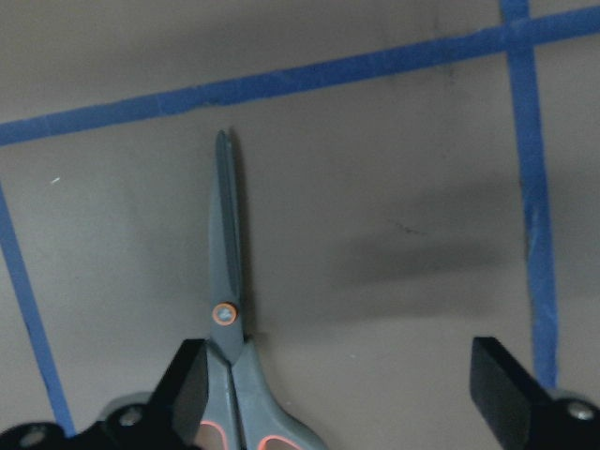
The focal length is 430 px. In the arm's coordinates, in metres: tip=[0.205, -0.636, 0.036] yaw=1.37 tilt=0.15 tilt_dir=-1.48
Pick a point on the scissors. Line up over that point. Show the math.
Scissors: at (245, 412)
Where the gripper would land: (341, 343)
Offset right in the picture ~ -0.045 m
Offset up in the picture ~ -0.035 m
Picture right, in the arm's axes = (cos(yaw), sin(yaw)) = (cos(1.37), sin(1.37)) = (0.199, 0.980)
Picture up, in the arm's axes = (-sin(yaw), cos(yaw)) = (-0.980, 0.199)
Move = offset right * picture right + offset up * picture up = -0.045 * (0.199, 0.980) + (-0.035) * (-0.980, 0.199) = (0.025, -0.051) m
Goal = tip + move = (0.205, -0.636) + (0.025, -0.051) = (0.230, -0.687) m
Length of the move = sqrt(0.025**2 + (-0.051)**2) = 0.057 m
Lined up before moving (within 0.02 m)? 0.057 >= 0.02, so no
